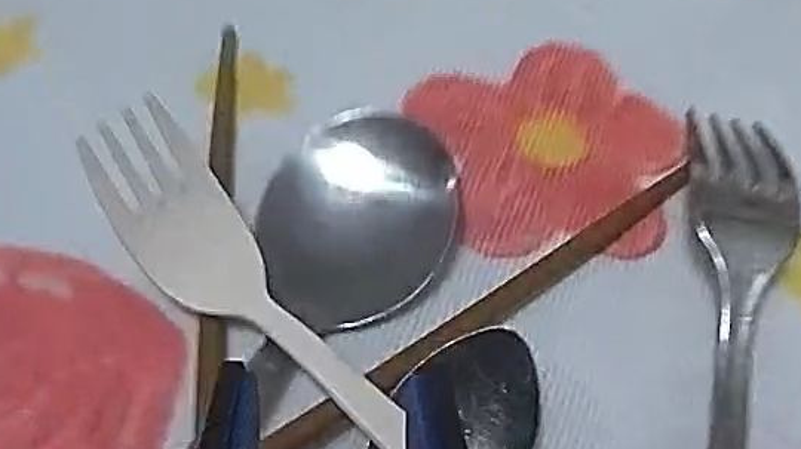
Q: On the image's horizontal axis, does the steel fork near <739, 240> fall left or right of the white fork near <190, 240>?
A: right
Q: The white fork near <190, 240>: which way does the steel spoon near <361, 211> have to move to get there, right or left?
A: left
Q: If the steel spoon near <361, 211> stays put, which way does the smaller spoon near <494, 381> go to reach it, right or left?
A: left
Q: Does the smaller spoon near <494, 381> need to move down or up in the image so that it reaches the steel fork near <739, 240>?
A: up
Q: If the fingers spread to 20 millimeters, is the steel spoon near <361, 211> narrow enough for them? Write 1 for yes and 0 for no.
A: 0
